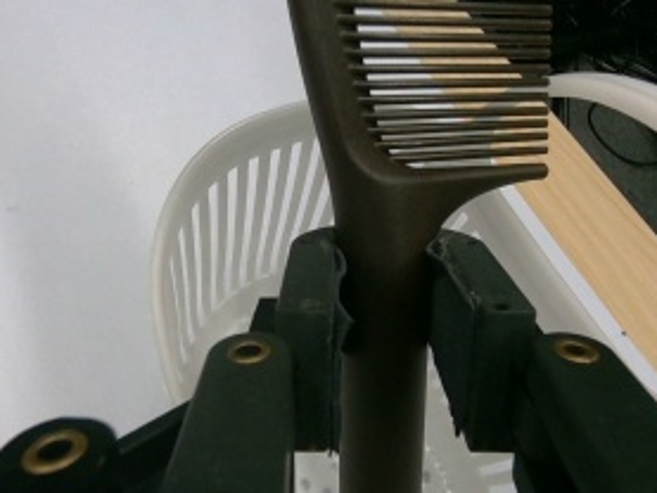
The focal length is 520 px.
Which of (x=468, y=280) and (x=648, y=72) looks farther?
(x=648, y=72)

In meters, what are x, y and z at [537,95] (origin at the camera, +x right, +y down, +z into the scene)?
(0.037, -0.026, 0.089)

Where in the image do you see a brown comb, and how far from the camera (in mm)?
(397,136), 86 mm

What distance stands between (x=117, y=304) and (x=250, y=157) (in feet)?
0.31

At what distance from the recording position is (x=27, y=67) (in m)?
0.24

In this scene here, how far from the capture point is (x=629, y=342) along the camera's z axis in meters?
0.24

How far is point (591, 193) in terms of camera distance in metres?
0.31

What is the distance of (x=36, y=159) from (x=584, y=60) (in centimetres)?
170.7

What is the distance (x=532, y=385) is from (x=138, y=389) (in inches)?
5.82

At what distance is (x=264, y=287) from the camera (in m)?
0.20

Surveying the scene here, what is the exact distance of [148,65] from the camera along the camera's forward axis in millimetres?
258

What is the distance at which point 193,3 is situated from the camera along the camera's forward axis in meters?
0.29

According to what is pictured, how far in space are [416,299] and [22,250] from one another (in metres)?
0.17

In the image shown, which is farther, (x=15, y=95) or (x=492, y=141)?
(x=15, y=95)

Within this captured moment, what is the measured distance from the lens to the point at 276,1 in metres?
0.31

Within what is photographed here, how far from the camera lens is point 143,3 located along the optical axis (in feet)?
0.92

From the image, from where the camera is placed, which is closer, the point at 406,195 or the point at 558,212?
the point at 406,195

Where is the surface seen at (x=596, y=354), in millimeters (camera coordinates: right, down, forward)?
(36, 14, 68)
